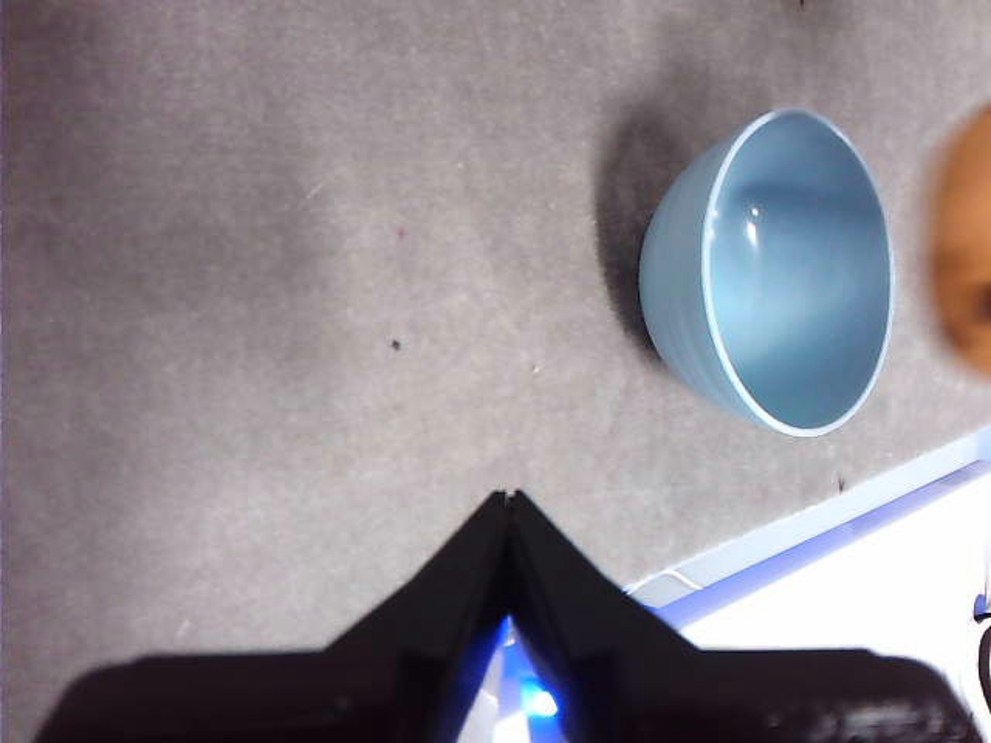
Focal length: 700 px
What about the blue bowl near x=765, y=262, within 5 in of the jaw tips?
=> no
